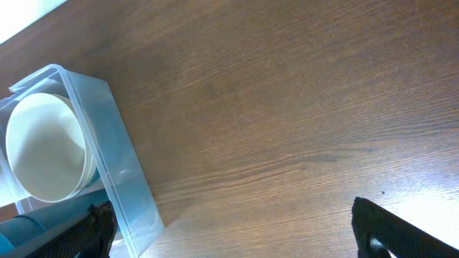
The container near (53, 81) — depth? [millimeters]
The container near (53, 81) has a depth from the camera of 348 millimeters.
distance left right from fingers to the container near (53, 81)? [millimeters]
The sideways correction needed to align the end effector with the container near (53, 81) is 264 millimeters left.
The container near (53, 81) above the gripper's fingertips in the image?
Yes.
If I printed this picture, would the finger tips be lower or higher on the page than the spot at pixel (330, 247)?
The finger tips are higher in the picture.
